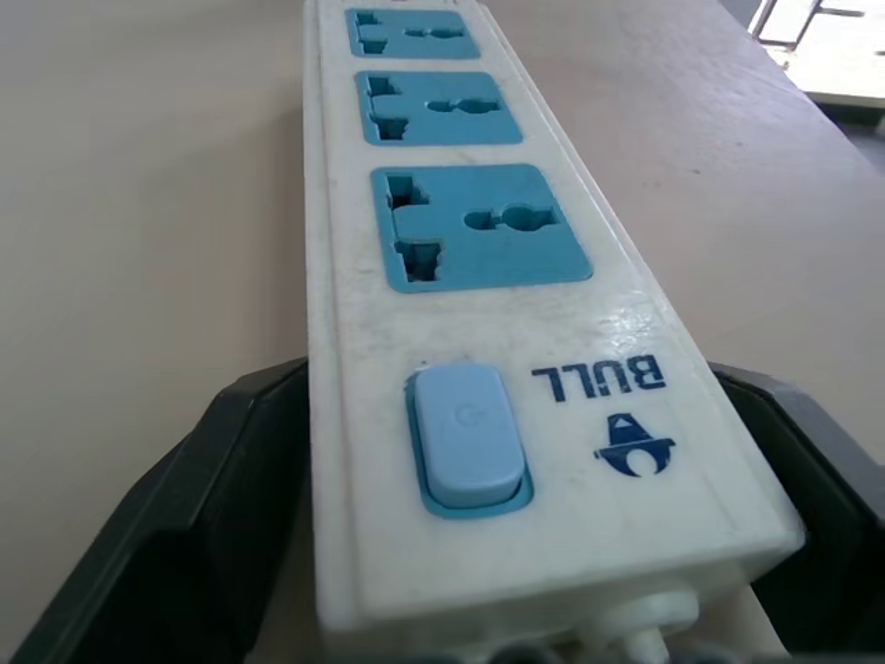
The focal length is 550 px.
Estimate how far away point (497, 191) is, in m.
0.099
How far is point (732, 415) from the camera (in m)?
0.070
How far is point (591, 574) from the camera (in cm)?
5.7
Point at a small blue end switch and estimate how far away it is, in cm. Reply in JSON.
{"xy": [474, 459], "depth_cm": 6.2}
